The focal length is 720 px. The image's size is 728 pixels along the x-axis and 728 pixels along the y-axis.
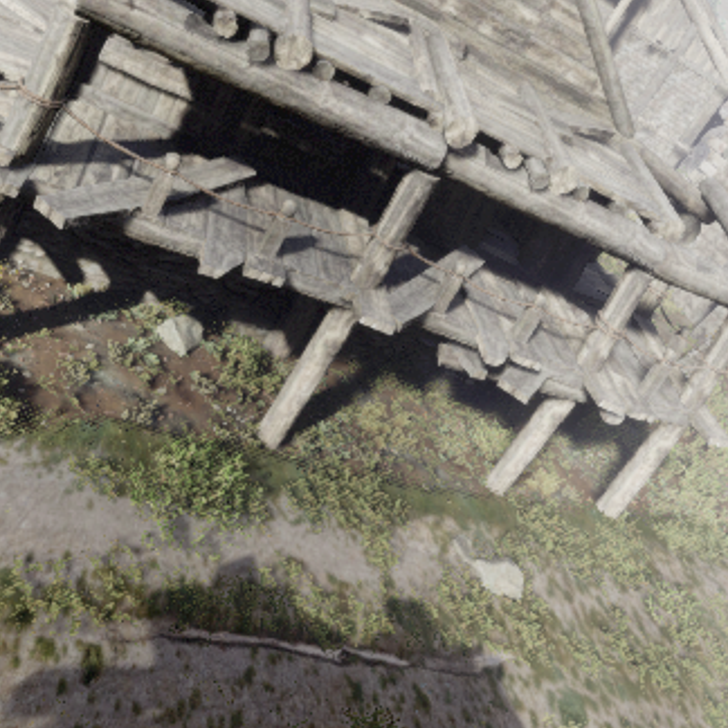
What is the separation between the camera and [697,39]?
27874 millimetres

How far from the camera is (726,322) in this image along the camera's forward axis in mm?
12112

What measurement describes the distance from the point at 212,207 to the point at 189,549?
4114 millimetres

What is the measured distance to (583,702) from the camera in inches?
411

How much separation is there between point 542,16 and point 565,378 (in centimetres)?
563

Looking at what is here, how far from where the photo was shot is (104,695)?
24.3 ft

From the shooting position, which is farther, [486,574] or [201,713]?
[486,574]

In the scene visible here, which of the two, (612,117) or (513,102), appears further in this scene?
(612,117)

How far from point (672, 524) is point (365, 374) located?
6.78 meters

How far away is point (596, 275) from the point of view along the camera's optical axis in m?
15.6

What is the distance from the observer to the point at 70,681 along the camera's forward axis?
24.0 ft

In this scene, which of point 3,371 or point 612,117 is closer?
point 3,371

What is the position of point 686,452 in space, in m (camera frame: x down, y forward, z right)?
(1.96, 17.87, 7.74)

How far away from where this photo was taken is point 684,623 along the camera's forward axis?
12.7 meters

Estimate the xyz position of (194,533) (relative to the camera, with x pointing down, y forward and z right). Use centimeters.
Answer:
(190, 902, -199)

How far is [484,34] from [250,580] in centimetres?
824

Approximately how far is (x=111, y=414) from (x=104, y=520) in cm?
183

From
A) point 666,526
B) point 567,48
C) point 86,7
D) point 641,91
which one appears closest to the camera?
point 86,7

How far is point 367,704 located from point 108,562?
10.6ft

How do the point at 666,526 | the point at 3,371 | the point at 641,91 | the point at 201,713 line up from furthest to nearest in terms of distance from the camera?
the point at 641,91 > the point at 666,526 > the point at 3,371 > the point at 201,713

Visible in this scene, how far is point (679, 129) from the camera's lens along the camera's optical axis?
2924 cm

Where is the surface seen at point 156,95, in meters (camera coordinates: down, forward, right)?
(-3.83, 9.71, -2.95)

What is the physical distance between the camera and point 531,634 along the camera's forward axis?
424 inches
